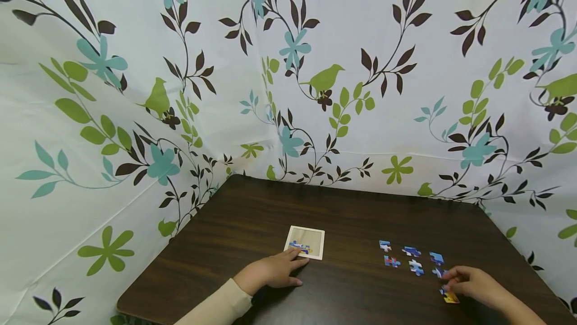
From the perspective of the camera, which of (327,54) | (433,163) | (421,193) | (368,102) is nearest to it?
(327,54)

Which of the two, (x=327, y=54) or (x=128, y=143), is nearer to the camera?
(x=128, y=143)

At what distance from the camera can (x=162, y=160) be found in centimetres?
51.5

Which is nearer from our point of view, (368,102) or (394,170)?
(368,102)

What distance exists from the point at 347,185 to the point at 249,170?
0.42 m

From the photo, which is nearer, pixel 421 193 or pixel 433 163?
pixel 433 163

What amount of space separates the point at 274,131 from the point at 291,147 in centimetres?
11.5

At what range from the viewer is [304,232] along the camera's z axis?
65.0 cm

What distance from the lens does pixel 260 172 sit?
878mm

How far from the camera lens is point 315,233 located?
64.4 cm

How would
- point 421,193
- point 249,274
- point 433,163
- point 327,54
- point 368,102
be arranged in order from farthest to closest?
point 421,193
point 433,163
point 368,102
point 327,54
point 249,274

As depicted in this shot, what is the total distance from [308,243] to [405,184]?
417mm

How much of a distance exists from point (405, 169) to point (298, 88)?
461 millimetres

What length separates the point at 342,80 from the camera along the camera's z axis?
21.27 inches

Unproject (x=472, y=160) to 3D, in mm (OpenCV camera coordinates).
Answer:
(555, -5, 633)

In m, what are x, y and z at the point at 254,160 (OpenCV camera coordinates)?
(-0.155, -0.010, 0.865)

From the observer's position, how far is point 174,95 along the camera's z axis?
489 mm

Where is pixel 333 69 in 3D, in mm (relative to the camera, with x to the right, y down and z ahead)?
(109, -263, 529)

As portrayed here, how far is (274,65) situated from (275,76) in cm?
3.0

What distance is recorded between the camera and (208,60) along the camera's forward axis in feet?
1.76

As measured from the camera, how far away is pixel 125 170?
428 millimetres

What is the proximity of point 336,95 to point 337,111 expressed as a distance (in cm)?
4.9

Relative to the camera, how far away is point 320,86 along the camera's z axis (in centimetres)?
55.8
